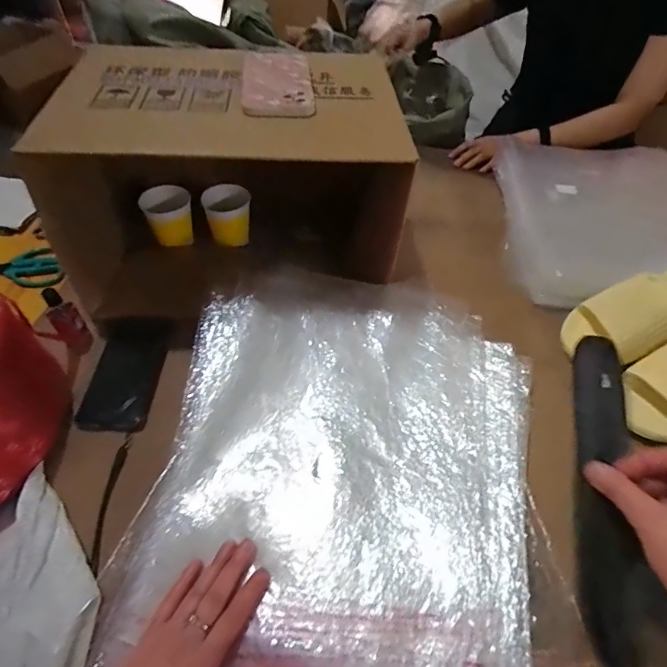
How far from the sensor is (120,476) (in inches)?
18.58

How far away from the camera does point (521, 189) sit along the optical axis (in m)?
0.830

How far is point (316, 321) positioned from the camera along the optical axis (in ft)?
1.846

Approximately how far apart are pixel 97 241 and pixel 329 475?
0.401m

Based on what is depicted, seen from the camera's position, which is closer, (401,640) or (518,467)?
(401,640)

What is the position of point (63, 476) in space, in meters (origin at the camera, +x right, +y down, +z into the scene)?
(-0.278, 0.147, 0.460)

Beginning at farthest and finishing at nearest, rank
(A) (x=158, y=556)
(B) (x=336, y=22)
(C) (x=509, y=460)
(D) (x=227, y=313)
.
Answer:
1. (B) (x=336, y=22)
2. (D) (x=227, y=313)
3. (C) (x=509, y=460)
4. (A) (x=158, y=556)

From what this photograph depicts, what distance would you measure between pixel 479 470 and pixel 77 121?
0.578m

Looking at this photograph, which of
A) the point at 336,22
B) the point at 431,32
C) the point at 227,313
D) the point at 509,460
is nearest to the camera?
the point at 509,460

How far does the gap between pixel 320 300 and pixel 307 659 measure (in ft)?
1.232

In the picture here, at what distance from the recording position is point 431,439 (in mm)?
482

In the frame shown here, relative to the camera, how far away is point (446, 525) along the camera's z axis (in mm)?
423

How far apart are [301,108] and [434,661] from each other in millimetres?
550

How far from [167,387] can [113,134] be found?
0.315 metres

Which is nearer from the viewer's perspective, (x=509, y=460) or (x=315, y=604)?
(x=315, y=604)

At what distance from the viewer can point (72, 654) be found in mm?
371

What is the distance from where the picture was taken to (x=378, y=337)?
556 millimetres

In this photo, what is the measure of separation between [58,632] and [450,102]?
1247mm

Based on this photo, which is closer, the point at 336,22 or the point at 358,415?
the point at 358,415

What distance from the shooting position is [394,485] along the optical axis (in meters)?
0.448

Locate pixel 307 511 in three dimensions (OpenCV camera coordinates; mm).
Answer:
(-26, 173, 433)

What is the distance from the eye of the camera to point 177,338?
1.905 feet

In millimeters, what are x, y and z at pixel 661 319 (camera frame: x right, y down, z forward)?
(411, -17, 560)
